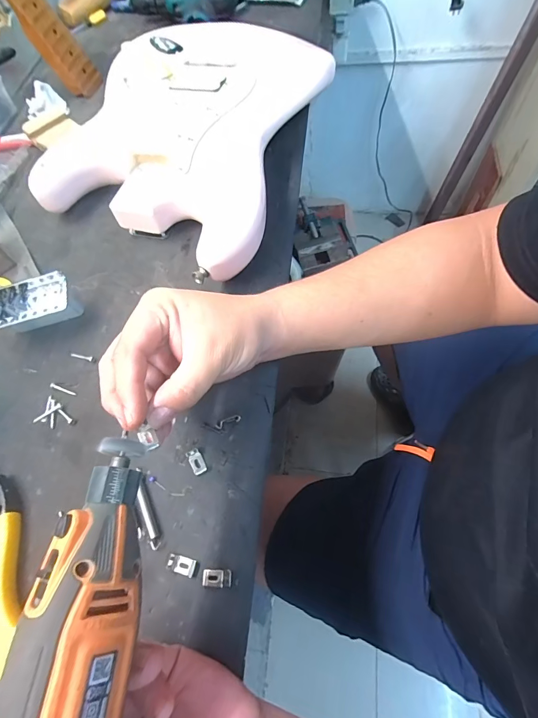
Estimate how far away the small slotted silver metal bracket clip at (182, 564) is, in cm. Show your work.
Edges: (167, 560), (197, 571)
Actual span ≈ 2.3 cm
Span in pixels = √((197 − 167)² + (571 − 560)²) = 32 px
Focal length ≈ 350 px
Distance = focal length × actual span / span in pixels = 350 × 2.3 / 32 = 25.2 cm
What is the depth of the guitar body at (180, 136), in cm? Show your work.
Edges: (301, 38), (199, 271)
Actual span ≈ 32.6 cm
Span in pixels = √((301 − 199)² + (271 − 38)²) = 254 px
Distance = focal length × actual span / span in pixels = 350 × 32.6 / 254 = 44.9 cm
